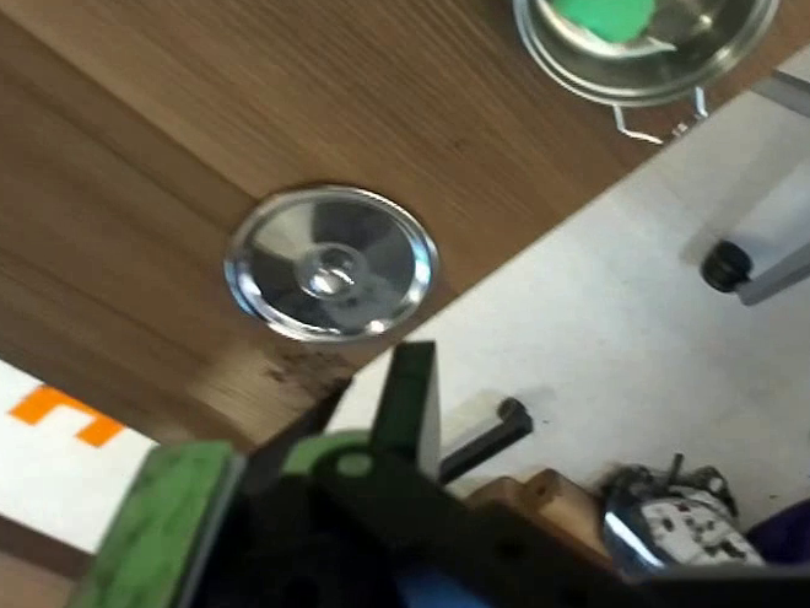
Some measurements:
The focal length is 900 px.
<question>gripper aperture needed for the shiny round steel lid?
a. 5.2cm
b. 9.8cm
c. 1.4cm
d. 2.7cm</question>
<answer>b</answer>
